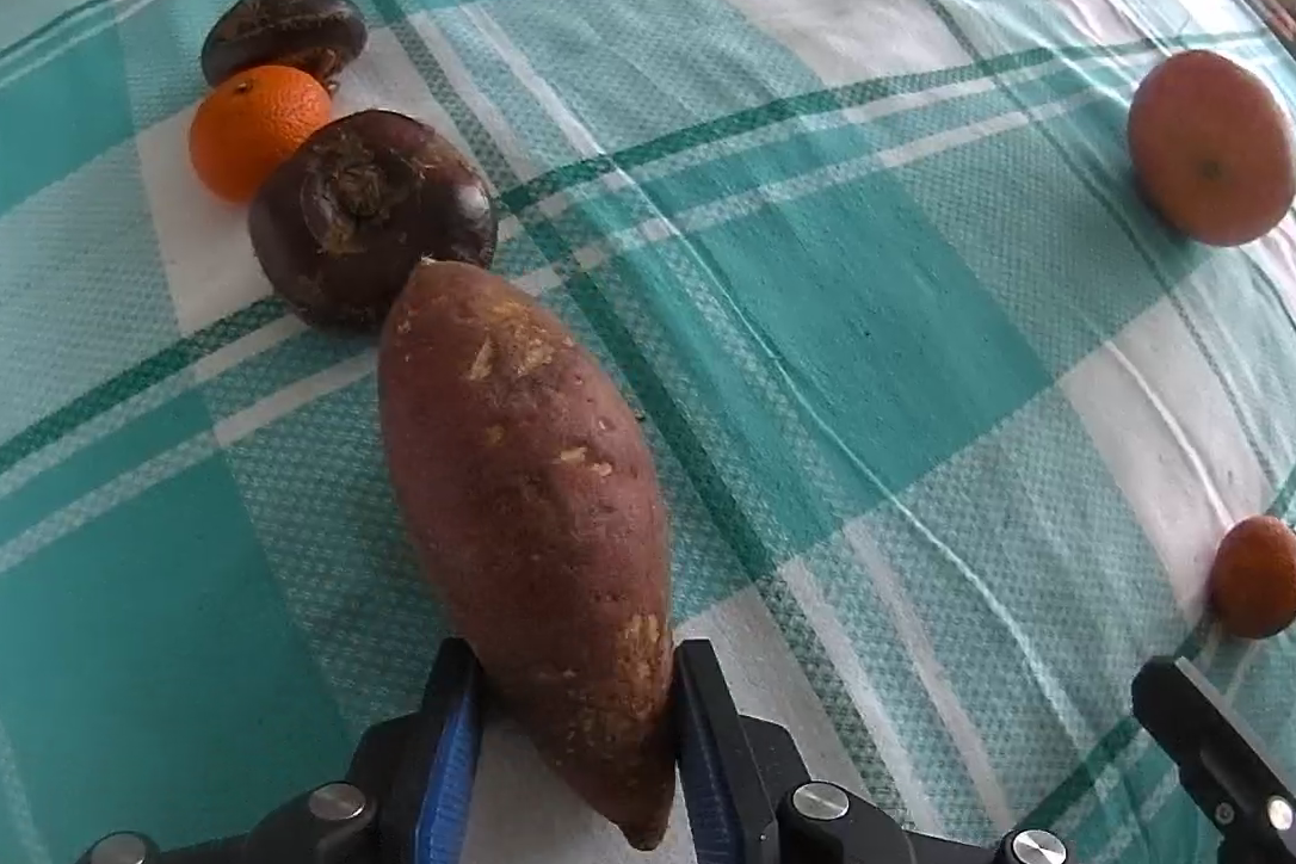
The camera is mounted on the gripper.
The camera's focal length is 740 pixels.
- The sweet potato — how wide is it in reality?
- Best guess: 1.4 inches.
